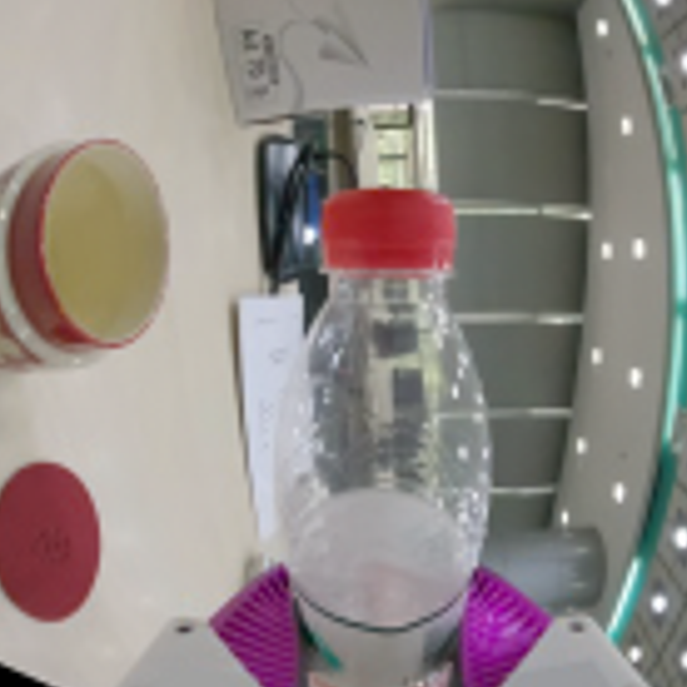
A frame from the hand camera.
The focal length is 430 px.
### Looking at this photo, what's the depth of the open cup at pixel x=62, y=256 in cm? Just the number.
11.2

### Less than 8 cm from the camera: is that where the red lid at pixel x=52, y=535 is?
nope

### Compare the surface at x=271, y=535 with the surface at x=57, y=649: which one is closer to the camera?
surface at x=57, y=649

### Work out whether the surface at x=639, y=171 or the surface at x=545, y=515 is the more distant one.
surface at x=545, y=515

